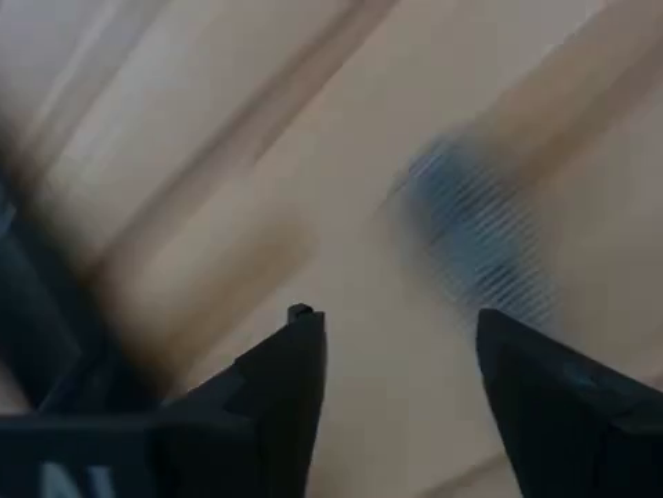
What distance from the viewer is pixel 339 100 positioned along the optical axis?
0.150 m

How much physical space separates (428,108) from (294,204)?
57mm

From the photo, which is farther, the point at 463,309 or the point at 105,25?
the point at 105,25

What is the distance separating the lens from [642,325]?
122mm

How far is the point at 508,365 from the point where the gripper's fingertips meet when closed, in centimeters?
2.9

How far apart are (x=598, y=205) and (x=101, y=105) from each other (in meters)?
0.190

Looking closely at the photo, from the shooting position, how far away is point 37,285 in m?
0.198

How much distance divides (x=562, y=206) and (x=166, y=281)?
15.3cm

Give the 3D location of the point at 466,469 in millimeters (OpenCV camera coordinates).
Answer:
(47, 76, 150)

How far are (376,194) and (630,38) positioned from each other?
84 millimetres

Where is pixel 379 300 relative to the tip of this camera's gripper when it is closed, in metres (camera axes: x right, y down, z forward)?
(-0.002, -0.002, 0.046)

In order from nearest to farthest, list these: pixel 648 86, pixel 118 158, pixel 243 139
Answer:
pixel 648 86, pixel 243 139, pixel 118 158

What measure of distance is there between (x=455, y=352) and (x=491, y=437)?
0.103 feet

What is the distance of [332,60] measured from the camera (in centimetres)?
14.9

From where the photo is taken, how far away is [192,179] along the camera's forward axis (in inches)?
7.00

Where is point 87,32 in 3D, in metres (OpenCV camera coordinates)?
(-0.098, -0.087, 0.188)

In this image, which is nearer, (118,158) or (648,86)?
(648,86)

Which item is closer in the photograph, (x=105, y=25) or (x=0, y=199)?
(x=105, y=25)

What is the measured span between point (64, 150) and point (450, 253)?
0.172 m

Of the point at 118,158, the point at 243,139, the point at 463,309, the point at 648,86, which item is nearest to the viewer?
the point at 648,86

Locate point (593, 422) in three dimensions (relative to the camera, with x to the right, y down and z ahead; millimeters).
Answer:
(37, 24, 59)

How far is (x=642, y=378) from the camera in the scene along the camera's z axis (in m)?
0.124

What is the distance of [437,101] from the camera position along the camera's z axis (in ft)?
0.449

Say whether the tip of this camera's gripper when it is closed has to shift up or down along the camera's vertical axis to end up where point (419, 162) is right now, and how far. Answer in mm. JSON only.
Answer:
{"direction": "up", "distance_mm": 48}

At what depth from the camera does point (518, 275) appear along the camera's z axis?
133 mm

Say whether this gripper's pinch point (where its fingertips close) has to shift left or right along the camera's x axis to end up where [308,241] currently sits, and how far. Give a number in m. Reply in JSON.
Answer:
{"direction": "left", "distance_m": 0.027}

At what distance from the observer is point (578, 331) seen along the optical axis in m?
0.130
